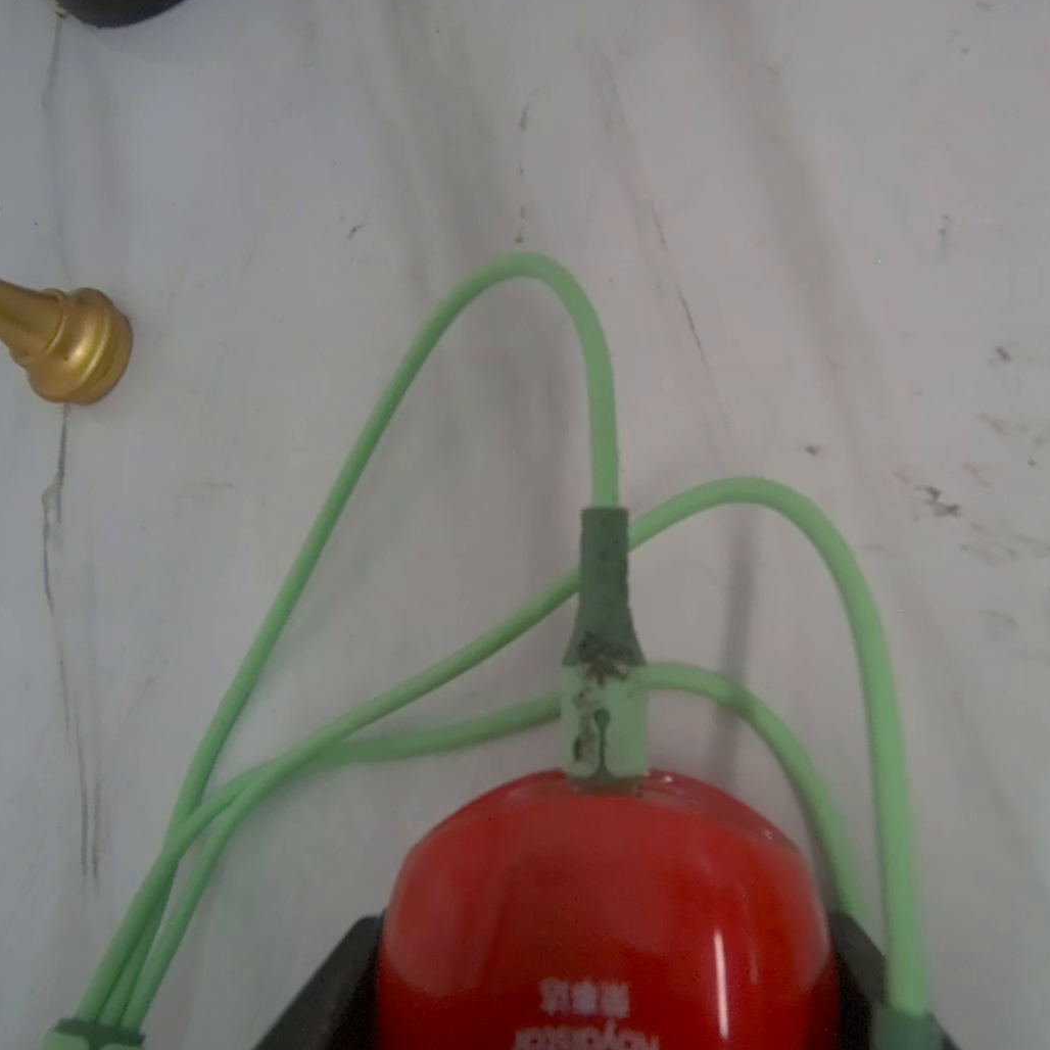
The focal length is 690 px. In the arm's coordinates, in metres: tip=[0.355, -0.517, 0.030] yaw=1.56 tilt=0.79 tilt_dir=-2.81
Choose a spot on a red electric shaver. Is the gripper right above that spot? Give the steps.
Red electric shaver: pixel (611, 977)
Where the gripper would land: (610, 958)
Offset right in the picture ≈ 0.011 m
Offset up in the picture ≈ 0.005 m (measured in the arm's xy plane; from this camera angle, the point appears below the landing spot)
Picture right, in the arm's axes = (cos(yaw), sin(yaw)) = (cos(1.56), sin(1.56)) = (0.011, 1.000)
Picture up, in the arm's axes = (-sin(yaw), cos(yaw)) = (-1.000, 0.011)
Move = offset right × picture right + offset up × picture up = 0.011 × (0.011, 1.000) + 0.005 × (-1.000, 0.011) = (-0.005, 0.011) m
Goal = tip + move = (0.355, -0.517) + (-0.005, 0.011) = (0.350, -0.506) m
Distance to move = √((-0.005)² + 0.011²) = 0.012 m
Lined up (within 0.02 m)? 0.012 < 0.02, so yes
